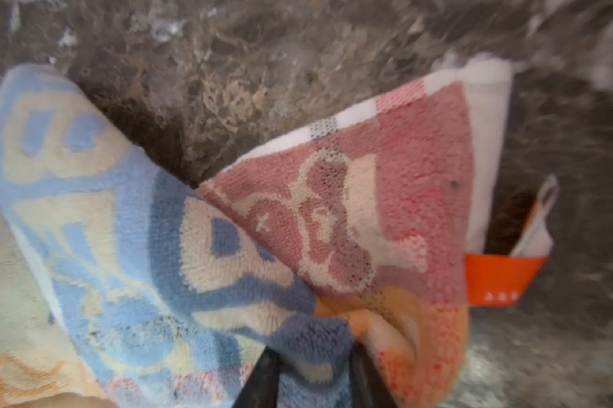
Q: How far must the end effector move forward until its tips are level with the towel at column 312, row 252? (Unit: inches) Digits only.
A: 0.6
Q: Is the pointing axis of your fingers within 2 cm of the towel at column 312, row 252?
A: No
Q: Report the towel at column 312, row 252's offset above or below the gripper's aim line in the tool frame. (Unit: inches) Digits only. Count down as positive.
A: -1.4
